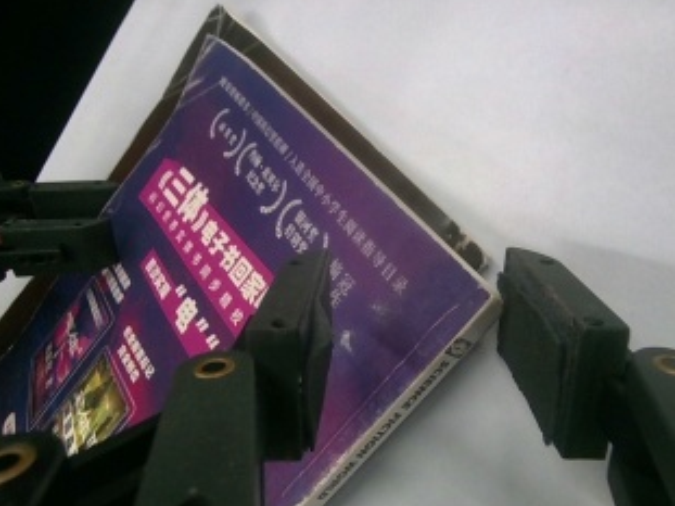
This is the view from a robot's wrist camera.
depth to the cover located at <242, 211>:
17.8 centimeters
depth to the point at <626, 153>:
10.6 centimeters
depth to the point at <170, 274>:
19.3 centimeters
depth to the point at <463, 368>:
11.5 centimeters
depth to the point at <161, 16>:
33.7 centimeters
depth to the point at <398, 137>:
15.4 centimeters
